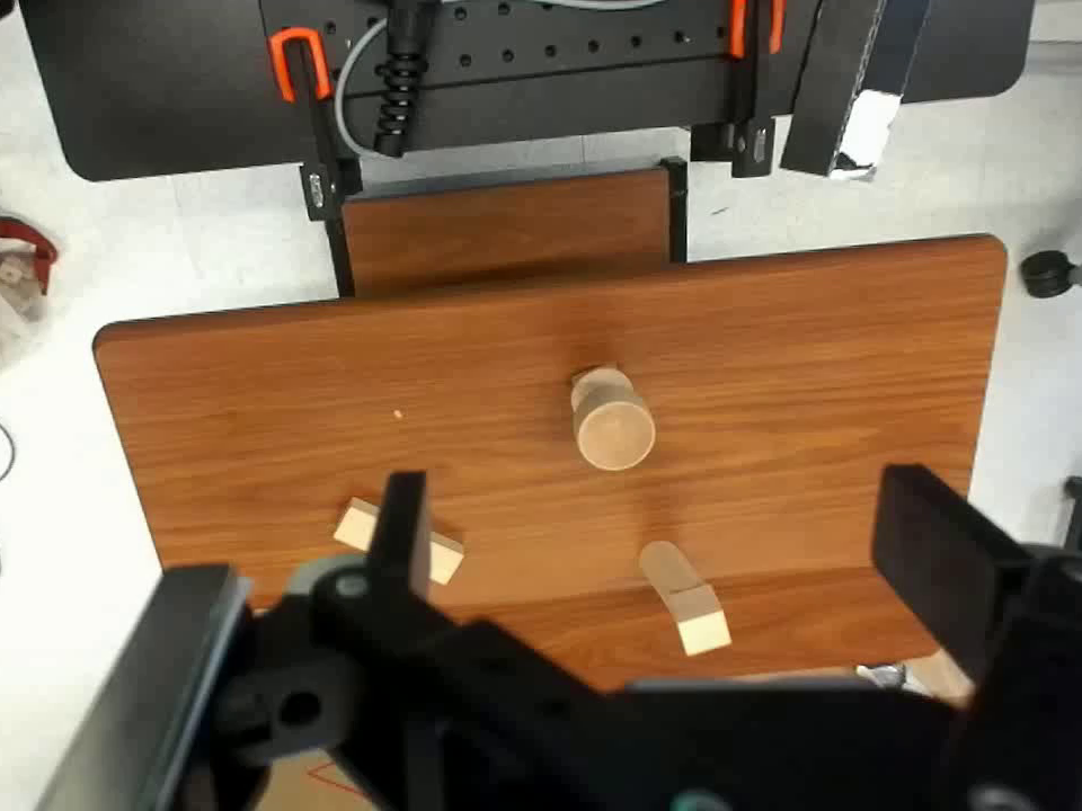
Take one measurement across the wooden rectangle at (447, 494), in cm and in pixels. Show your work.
Real size ≈ 59.4 cm
Edge pixels: (150, 523), (974, 445)
Apparent size = √((974 - 150)² + (523 - 445)²) = 828 px
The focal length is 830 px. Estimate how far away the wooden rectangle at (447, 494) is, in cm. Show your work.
Distance from the camera = focal length × real size / apparent size = 830 × 59.4 / 828 = 59.5 cm
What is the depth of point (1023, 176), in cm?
120.4
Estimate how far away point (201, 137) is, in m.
0.50
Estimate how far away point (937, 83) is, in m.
0.49
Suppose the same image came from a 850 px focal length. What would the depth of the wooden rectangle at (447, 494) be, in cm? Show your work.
Distance from the camera = focal length × real size / apparent size = 850 × 59.4 / 828 = 61.0 cm
